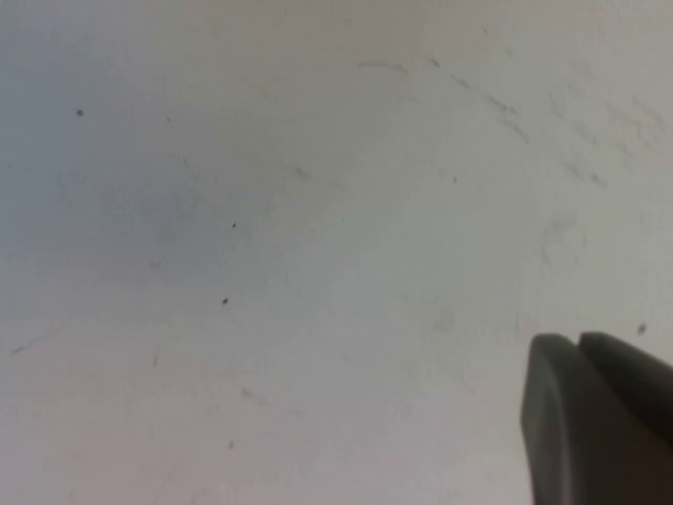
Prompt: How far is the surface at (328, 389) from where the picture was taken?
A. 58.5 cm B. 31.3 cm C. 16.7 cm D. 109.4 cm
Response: B

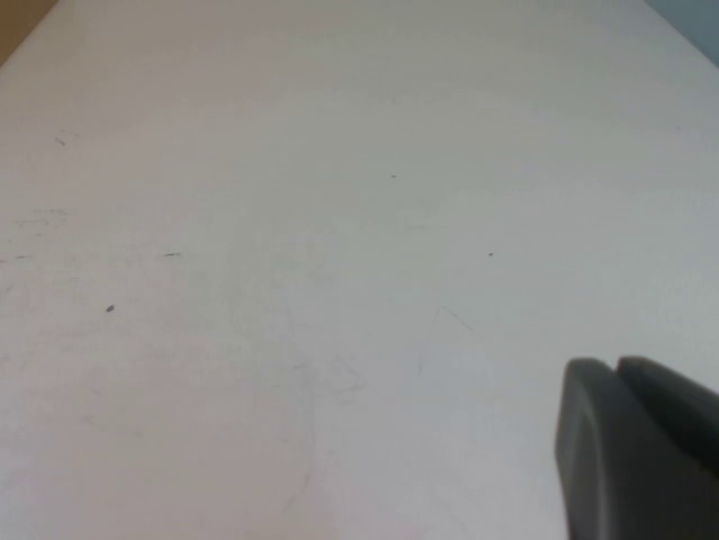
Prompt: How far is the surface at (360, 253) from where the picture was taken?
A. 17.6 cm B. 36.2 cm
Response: B

